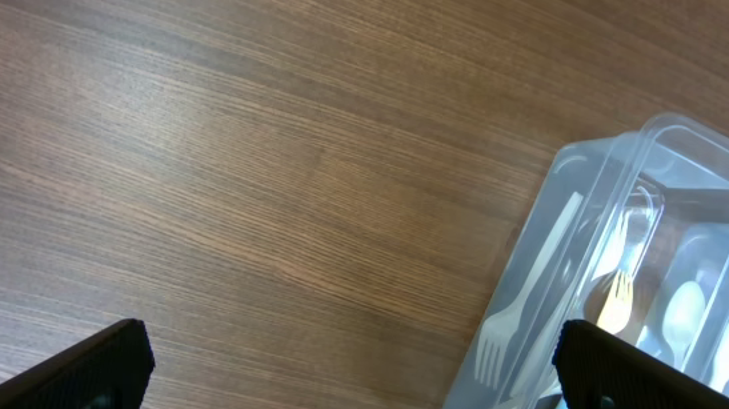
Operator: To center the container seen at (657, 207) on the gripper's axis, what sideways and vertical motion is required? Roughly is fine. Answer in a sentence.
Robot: The gripper should go 10 inches to the right and 4 inches down.
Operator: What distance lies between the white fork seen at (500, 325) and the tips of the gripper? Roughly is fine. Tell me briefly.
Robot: About 11 inches.
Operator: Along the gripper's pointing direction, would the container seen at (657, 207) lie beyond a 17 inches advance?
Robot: no
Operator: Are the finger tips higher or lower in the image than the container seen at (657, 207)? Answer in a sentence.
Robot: In the image, the finger tips appear lower than the container seen at (657, 207).
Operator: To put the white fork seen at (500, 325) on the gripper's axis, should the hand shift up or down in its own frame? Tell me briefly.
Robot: Move down.
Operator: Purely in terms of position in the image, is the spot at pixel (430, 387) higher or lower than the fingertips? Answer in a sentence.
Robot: The spot at pixel (430, 387) is lower in the image.
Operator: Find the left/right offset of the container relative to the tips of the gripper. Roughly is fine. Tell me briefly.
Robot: 10 inches to the right or so.
